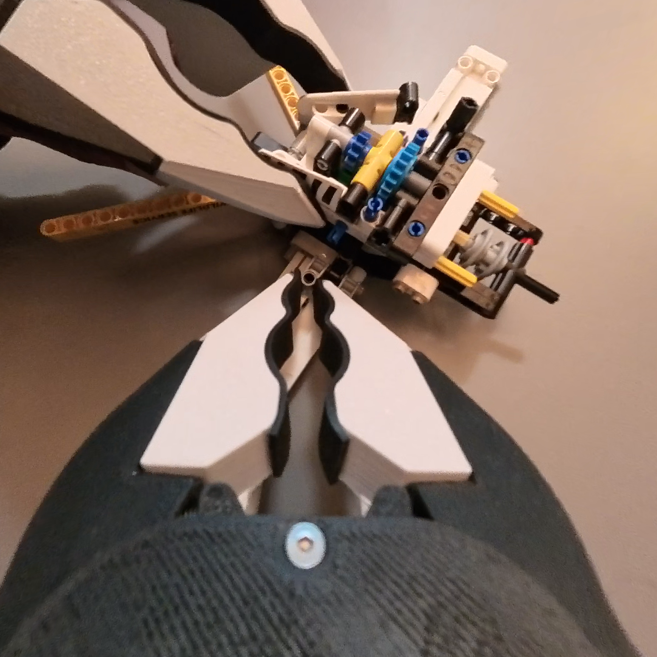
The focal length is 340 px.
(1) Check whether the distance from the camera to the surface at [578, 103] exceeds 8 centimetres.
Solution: yes
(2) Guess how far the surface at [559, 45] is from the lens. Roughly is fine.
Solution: 19 centimetres.
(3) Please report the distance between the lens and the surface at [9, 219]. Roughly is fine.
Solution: The camera is 19 centimetres from the surface at [9, 219].
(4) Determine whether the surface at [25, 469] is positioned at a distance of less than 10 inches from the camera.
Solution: yes
